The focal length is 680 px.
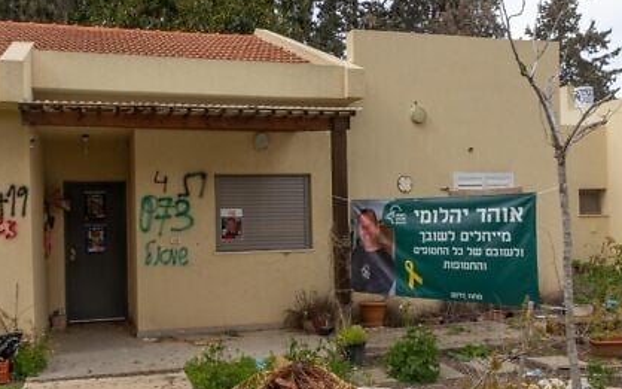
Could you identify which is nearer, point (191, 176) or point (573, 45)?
point (191, 176)

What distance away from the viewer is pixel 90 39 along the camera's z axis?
11006mm

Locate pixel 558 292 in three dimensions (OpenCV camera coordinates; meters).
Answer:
(4.25, 1.70, 12.09)

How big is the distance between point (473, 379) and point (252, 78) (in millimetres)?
5236

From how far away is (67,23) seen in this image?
19.6 m

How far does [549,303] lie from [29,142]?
28.6ft

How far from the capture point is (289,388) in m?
5.94

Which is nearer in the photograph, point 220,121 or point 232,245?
point 220,121

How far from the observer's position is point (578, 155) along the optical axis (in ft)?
56.1

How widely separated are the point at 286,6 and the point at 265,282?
16.8 metres

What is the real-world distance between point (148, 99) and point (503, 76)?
599 centimetres

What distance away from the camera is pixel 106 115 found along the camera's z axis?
305 inches

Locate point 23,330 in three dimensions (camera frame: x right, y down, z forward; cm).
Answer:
(-337, 158, 770)

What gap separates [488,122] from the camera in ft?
38.1

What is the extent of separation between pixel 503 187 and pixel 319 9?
18205 mm

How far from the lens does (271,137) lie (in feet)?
32.9

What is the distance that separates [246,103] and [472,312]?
4814 mm

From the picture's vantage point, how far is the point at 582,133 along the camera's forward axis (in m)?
6.38

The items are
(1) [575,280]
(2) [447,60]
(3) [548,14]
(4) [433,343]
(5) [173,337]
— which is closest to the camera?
(4) [433,343]

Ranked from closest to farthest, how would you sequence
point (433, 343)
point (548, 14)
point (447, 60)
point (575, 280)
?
point (433, 343)
point (447, 60)
point (575, 280)
point (548, 14)

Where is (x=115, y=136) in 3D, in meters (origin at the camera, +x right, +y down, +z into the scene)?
(-2.92, -0.87, 10.01)

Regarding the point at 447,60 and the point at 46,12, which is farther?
the point at 46,12

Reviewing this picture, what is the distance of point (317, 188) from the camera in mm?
10301
